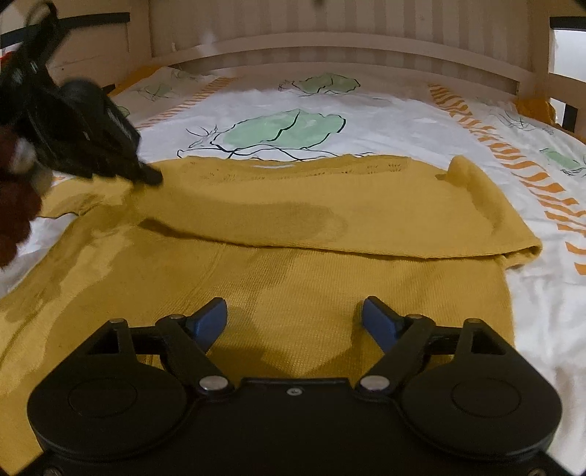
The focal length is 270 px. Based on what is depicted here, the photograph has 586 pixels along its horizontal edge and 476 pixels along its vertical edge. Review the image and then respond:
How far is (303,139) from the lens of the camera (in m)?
0.38

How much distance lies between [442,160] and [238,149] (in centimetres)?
26.8

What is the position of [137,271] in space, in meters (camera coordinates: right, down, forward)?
(-0.111, 0.022, 0.167)

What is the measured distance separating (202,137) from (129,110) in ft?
1.55

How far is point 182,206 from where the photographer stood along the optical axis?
0.738ft

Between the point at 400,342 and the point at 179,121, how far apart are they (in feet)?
2.18

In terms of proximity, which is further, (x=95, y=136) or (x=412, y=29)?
(x=412, y=29)

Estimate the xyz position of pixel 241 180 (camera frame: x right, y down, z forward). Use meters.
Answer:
(-0.055, -0.060, 0.266)

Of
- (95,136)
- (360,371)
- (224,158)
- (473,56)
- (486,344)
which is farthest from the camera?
(473,56)

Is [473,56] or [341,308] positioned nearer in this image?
[341,308]

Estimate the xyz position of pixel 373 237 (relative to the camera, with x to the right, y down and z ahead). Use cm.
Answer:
(5.1, -0.2, 17.6)

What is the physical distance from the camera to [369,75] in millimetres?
872

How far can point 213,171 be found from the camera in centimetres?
29.8

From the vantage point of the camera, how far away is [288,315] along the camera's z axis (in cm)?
13.3

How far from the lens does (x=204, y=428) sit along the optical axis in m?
0.04

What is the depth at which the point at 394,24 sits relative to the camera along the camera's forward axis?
0.78 m

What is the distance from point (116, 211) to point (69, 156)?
3.91 inches

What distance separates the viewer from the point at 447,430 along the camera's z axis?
1.47 inches

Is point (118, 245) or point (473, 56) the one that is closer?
point (118, 245)

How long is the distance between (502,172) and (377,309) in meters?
0.31

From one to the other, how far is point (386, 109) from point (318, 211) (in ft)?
1.54

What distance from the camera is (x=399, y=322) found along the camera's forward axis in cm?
9.2

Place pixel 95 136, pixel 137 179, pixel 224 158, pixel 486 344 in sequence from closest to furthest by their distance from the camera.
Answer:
pixel 486 344, pixel 95 136, pixel 137 179, pixel 224 158
